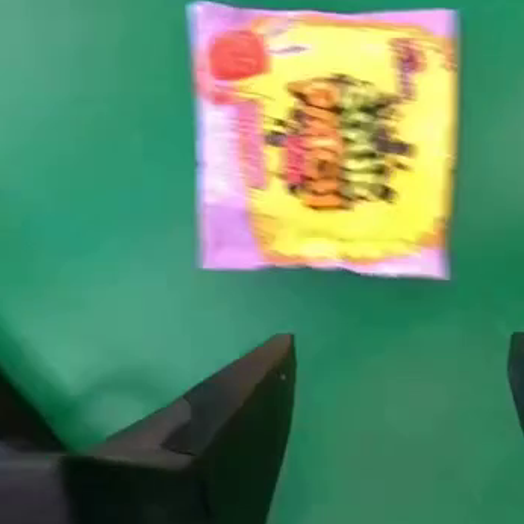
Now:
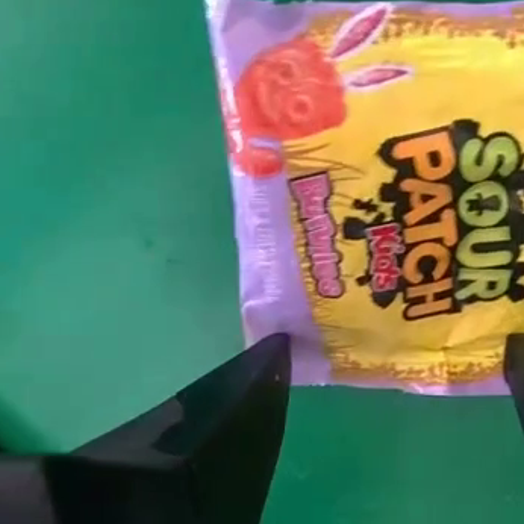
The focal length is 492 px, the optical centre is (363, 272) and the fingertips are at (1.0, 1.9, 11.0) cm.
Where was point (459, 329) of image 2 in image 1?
[352, 223]
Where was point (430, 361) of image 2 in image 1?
[335, 248]
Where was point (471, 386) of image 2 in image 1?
[367, 266]
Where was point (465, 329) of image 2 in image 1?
[356, 223]
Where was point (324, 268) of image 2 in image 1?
[255, 166]
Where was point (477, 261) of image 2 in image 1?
[356, 166]
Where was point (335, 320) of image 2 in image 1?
[263, 209]
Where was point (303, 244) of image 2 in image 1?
[241, 148]
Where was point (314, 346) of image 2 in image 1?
[246, 229]
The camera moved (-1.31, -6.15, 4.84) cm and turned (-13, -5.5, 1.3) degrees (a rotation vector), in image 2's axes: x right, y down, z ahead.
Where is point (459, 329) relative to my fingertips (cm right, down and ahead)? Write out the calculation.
Same point in image 1: (352, 223)
Lens distortion: small
Without the rotation = (352, 223) rotated by (13, 5.5, -1.3) degrees = (398, 105)
Parallax in y = 105 - 329 = -224 px
Pixels from centre = 105 - 272 = -167 px
Depth = (focal length * move down - pixels from centre * move ahead) / parallax = (492 * (-6.15) - (-167) * 4.84) / (-224) = (-3025.8 - (-808.28)) / (-224) = -2217.52 / (-224) = 9.9 cm
Right of the camera = (x - centre x) * depth / focal length = (459 - 363) * 9.9 / 492 = 1.9 cm
Down from the camera = (y - centre y) * depth / focal length = (329 - 272) * 9.9 / 492 = 1.1 cm
Offset = (right, down, depth) - fingertips = (1.9, 1.1, 9.9) - (1.0, 1.9, 11.0) = (0.9, -0.8, -1.1) cm
Between the fingers? maybe
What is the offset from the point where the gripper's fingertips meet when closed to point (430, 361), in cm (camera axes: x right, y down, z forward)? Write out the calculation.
Same point in image 1: (335, 248)
Lens distortion: small
Without the rotation = (335, 248) rotated by (13, 5.5, -1.3) degrees = (380, 133)
Parallax in y = 133 - 361 = -228 px
Pixels from centre = 133 - 272 = -139 px
Depth = (focal length * move down - pixels from centre * move ahead) / parallax = (492 * (-6.15) - (-139) * 4.84) / (-228) = (-3025.8 - (-672.76)) / (-228) = -2353.04 / (-228) = 10.3 cm
Right of the camera = (x - centre x) * depth / focal length = (430 - 363) * 10.3 / 492 = 1.4 cm
Down from the camera = (y - centre y) * depth / focal length = (361 - 272) * 10.3 / 492 = 1.9 cm
Offset = (right, down, depth) - fingertips = (1.4, 1.9, 10.3) - (1.0, 1.9, 11.0) = (0.4, 0.0, -0.7) cm
Between the fingers? yes
